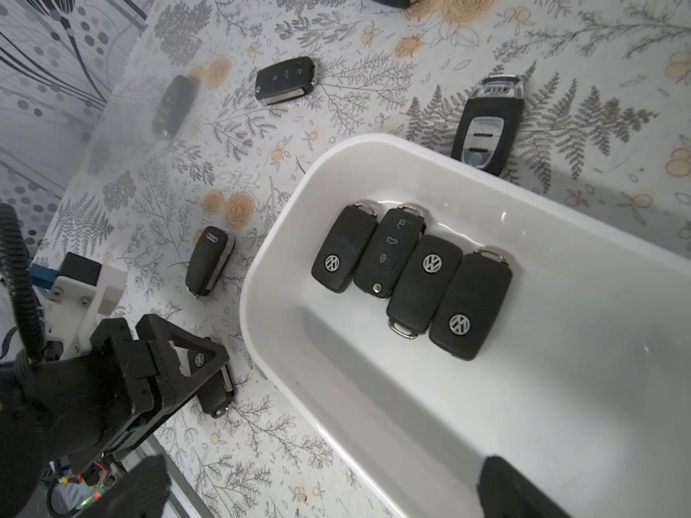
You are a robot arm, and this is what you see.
Is the pixel column number of the black car key near (473, 298) lower than that of the image's centre column? -> no
If a perception system reported the black car key near (473, 298)'s side relative to the gripper in the camera view with left and right swapped by a bug, which side would it report, left or right? -> left
To move the grey fern-printed table cover near (653, 141) toward the middle of the image, do I slide it left or right? -> left
